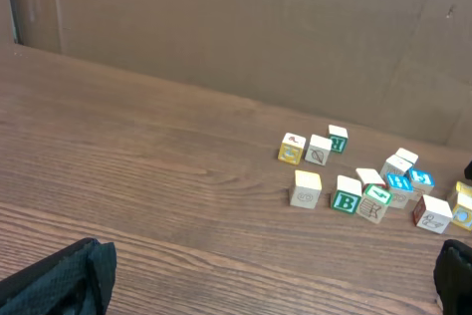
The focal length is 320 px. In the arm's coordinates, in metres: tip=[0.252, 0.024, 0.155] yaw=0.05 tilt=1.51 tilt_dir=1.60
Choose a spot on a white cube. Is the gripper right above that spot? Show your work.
White cube: pixel (431, 213)
Where the gripper would land: below the picture
Error right in the picture ≈ 0.234 m
Error up in the picture ≈ 0.223 m
Picture right, in the arm's axes = (cos(yaw), sin(yaw)) = (cos(0.05), sin(0.05)) = (0.999, 0.050)
Picture up, in the arm's axes = (-sin(yaw), cos(yaw)) = (-0.050, 0.999)
Move = error right × picture right + error up × picture up = 0.234 × (0.999, 0.050) + 0.223 × (-0.050, 0.999) = (0.223, 0.234) m
Target = tip + move = (0.252, 0.024) + (0.223, 0.234) = (0.475, 0.258) m
Length of the move = √(0.223² + 0.234²) = 0.323 m
Lined up (within 0.02 m)? 0.323 ≥ 0.02, so no
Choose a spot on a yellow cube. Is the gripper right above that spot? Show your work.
Yellow cube: pixel (294, 142)
Where the gripper would land: below the picture
Error right in the picture ≈ 0.075 m
Error up in the picture ≈ 0.329 m
Picture right, in the arm's axes = (cos(yaw), sin(yaw)) = (cos(0.05), sin(0.05)) = (0.999, 0.050)
Picture up, in the arm's axes = (-sin(yaw), cos(yaw)) = (-0.050, 0.999)
Move = error right × picture right + error up × picture up = 0.075 × (0.999, 0.050) + 0.329 × (-0.050, 0.999) = (0.058, 0.332) m
Target = tip + move = (0.252, 0.024) + (0.058, 0.332) = (0.310, 0.356) m
Length of the move = √(0.058² + 0.332²) = 0.337 m
Lined up (within 0.02 m)? 0.337 ≥ 0.02, so no
